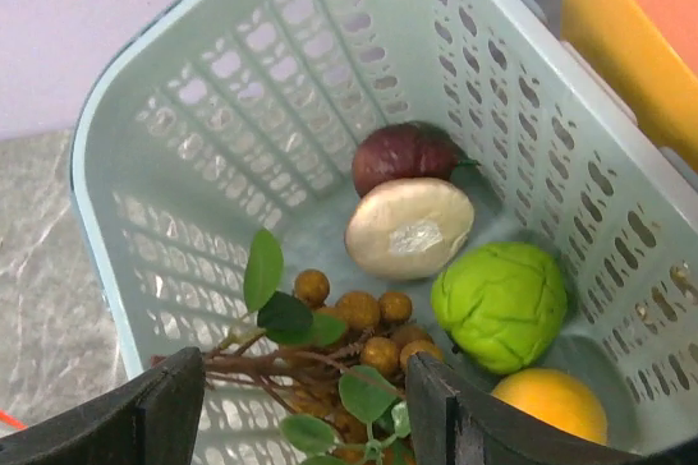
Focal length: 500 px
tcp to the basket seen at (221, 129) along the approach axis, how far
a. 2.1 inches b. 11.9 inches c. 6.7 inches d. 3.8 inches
c

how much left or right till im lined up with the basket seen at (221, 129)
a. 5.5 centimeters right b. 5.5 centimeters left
b

